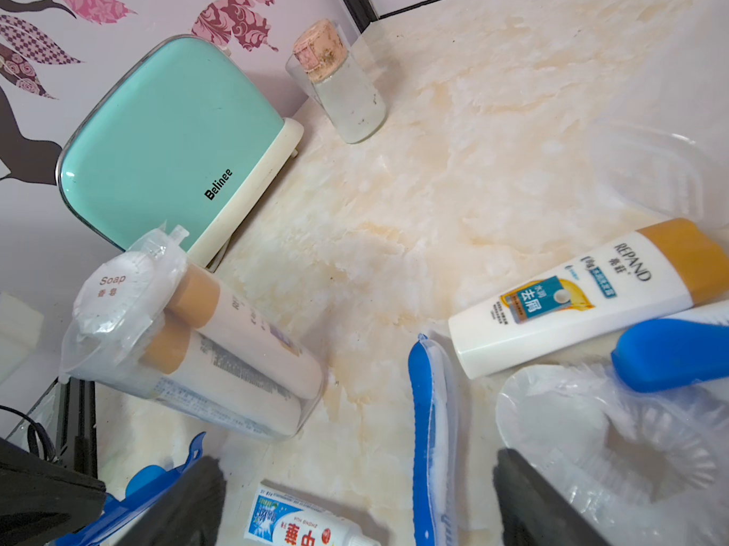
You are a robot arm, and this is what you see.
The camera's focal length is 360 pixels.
Distance of the soap packet located at (119, 300) from the gripper fingertips?

140 mm

